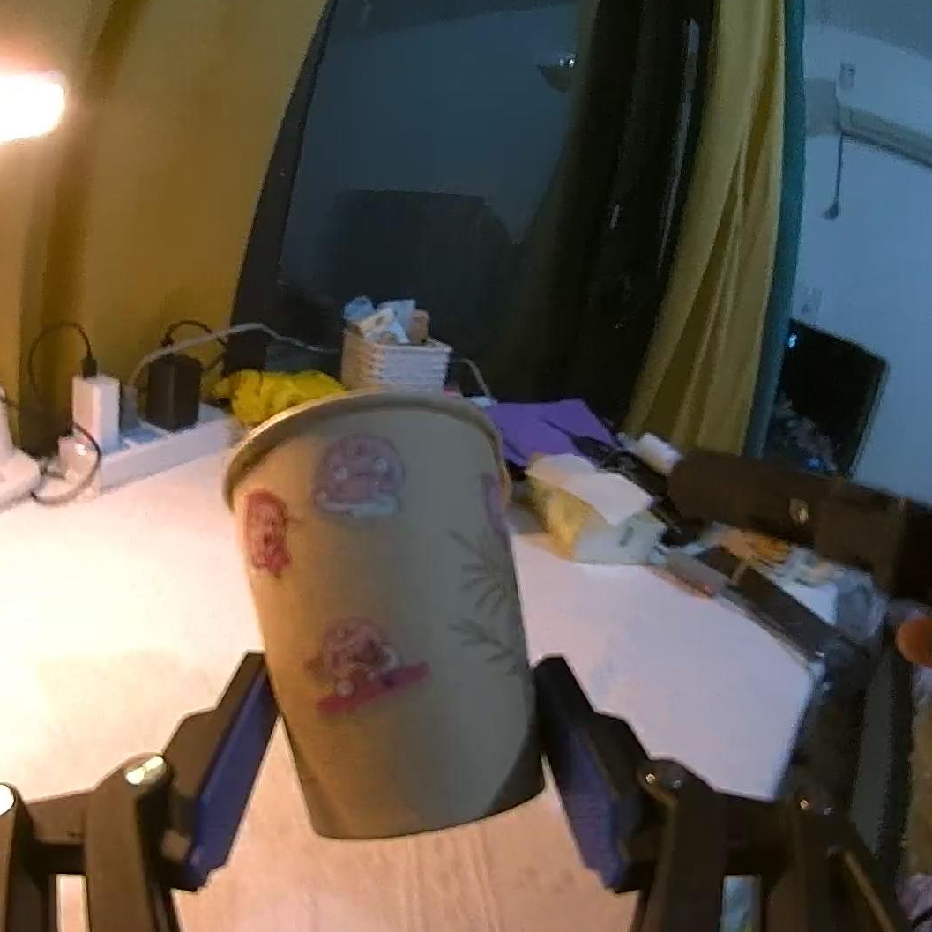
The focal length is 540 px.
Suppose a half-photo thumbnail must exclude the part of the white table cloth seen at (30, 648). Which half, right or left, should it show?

Right.

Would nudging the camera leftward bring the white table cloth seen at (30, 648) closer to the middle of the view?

Yes.

